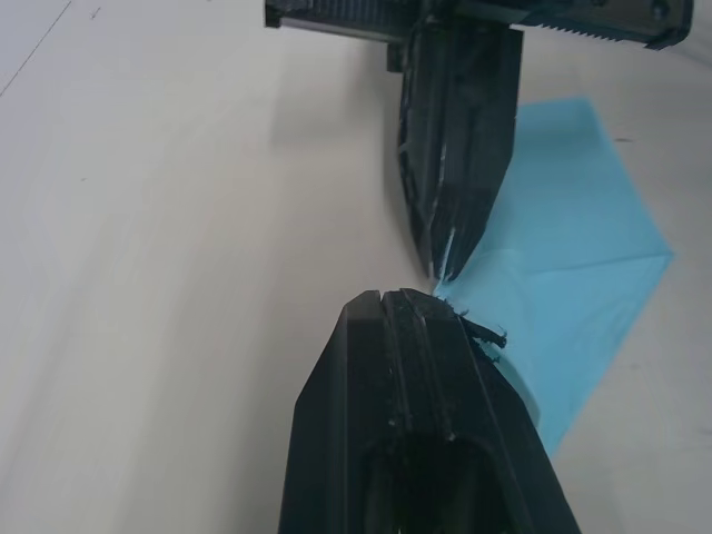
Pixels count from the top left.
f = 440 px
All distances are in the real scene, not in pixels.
What's the distance between the point at (424, 374) and the point at (371, 363)?
8 millimeters
What's the z-distance of the point at (424, 374) from the camera?
[a] 41 millimeters
[b] 27 millimeters
[c] 62 millimeters
[c]
Can you estimate how far the point at (485, 99) is from the point at (403, 19)?
[a] 62 millimeters
[b] 21 millimeters
[c] 36 millimeters
[c]
Estimate the camera's range to the point at (522, 43).
[a] 327 millimeters
[b] 119 millimeters
[c] 198 millimeters
[d] 72 millimeters
[b]
